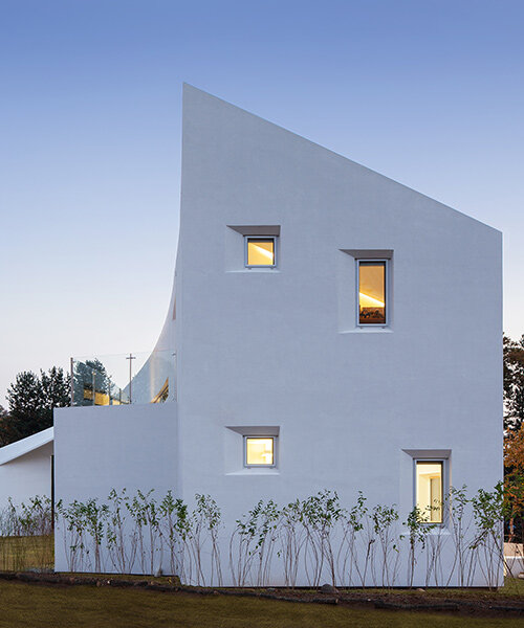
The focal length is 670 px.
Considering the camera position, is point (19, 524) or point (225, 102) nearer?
point (225, 102)

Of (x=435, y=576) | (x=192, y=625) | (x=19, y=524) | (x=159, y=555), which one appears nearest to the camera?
(x=192, y=625)

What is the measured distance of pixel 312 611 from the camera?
7492 mm

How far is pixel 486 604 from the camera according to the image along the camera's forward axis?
750cm

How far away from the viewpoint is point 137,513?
1038 centimetres

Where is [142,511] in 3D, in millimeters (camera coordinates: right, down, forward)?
(-1927, 3173, 10711)

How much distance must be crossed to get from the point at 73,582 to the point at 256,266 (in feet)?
16.4

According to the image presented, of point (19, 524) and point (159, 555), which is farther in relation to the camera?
point (19, 524)

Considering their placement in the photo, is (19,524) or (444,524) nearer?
(444,524)

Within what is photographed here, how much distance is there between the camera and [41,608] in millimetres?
7840

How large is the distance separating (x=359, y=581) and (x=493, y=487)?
2192mm

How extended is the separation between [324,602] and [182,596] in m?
1.79

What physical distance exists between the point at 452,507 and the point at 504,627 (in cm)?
217

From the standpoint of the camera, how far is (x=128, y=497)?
11039 mm

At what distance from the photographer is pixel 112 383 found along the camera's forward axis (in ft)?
40.3

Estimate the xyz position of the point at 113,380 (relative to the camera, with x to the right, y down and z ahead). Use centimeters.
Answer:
(-274, 123, 1231)

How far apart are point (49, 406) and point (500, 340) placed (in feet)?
104

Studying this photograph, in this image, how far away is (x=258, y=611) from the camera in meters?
7.53

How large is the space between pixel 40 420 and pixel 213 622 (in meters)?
31.0

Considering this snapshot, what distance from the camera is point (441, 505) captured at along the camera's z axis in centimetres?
904

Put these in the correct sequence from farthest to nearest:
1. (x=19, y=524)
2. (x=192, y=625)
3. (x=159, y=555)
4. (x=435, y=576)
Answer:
(x=19, y=524) → (x=159, y=555) → (x=435, y=576) → (x=192, y=625)

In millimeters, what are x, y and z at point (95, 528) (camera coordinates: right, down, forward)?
(-2594, 3347, 10414)

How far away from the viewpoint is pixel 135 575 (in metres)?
10.8
